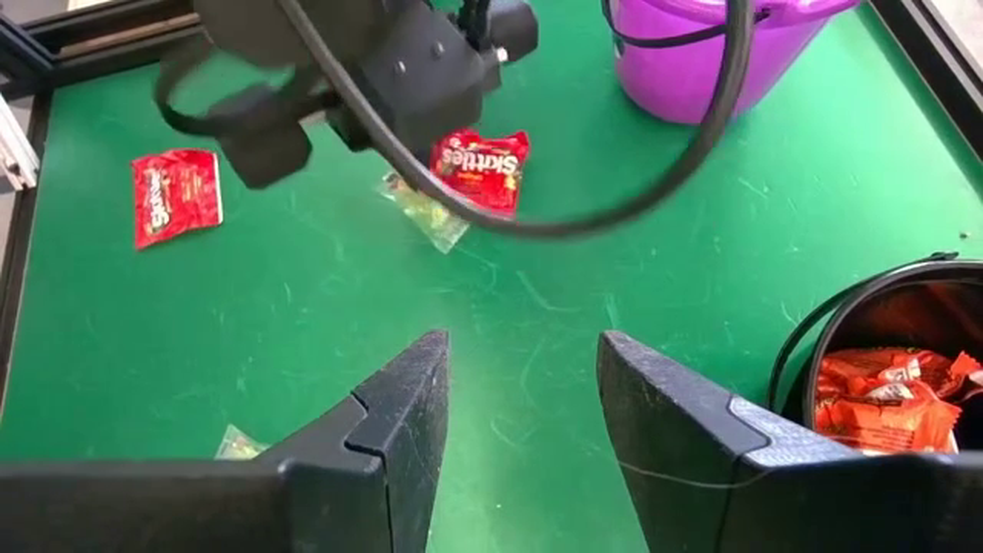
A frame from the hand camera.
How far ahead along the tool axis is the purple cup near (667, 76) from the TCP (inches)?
Approx. 9.4in.
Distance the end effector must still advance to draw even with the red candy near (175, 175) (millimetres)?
The red candy near (175, 175): 317mm.
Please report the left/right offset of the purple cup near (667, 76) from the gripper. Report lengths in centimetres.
Close to 10.1cm to the right.
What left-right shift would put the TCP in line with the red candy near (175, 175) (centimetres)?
From here, 27.0cm to the left.
